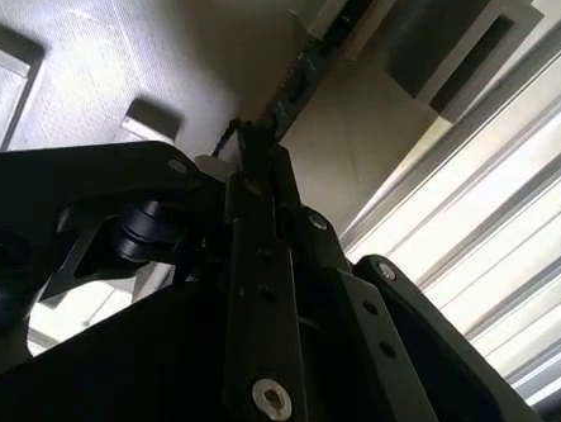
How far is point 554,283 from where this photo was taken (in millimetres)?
224

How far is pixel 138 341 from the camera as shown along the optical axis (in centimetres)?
7.3

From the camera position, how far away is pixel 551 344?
0.244m

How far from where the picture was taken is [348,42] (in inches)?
5.54

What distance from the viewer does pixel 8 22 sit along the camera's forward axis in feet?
0.451

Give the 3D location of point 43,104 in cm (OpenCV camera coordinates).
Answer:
(-7.6, -3.4, 15.2)

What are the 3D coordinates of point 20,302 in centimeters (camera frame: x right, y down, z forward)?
(-3.5, 1.2, 6.5)

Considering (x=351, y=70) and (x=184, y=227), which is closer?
(x=184, y=227)

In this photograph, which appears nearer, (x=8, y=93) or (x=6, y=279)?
(x=6, y=279)

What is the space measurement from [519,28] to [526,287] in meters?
0.127

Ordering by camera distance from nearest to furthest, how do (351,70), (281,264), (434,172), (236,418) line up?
(236,418) < (281,264) < (351,70) < (434,172)

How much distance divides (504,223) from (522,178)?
20 mm

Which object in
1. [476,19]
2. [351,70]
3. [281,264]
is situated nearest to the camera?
[281,264]

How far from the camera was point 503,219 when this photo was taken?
20.4 cm

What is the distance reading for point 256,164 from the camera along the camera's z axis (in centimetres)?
13.0

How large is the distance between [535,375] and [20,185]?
25.4 centimetres

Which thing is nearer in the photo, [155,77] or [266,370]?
[266,370]

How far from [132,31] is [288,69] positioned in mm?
49

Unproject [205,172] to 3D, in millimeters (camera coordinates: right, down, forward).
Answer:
(-18, -9, 122)

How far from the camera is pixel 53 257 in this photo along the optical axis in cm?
7.2

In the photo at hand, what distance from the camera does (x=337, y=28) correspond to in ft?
0.457

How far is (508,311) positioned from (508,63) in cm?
11.3

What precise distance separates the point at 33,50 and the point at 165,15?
41 millimetres
